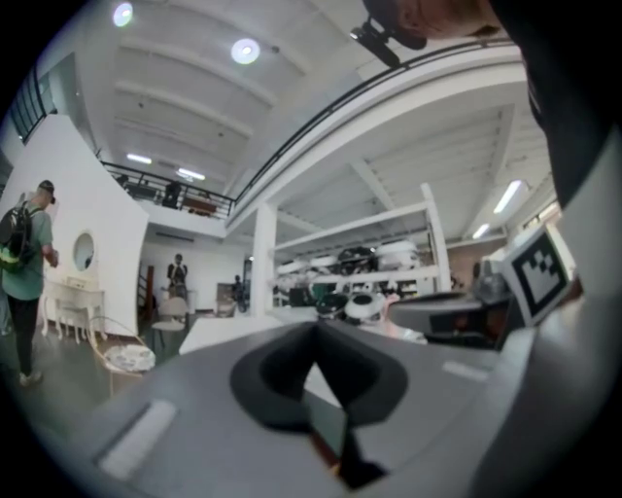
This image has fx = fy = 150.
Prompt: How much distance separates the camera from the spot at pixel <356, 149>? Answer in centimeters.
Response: 125.5 cm.

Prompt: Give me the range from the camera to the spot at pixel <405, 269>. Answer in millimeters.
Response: 832 mm.

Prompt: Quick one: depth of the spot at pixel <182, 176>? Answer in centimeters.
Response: 460.0 cm.

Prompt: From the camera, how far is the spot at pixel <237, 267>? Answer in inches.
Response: 193.2 in.

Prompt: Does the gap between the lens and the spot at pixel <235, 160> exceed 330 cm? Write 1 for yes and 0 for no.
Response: 1

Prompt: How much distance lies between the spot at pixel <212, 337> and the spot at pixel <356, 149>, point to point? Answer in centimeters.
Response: 194.3 cm.

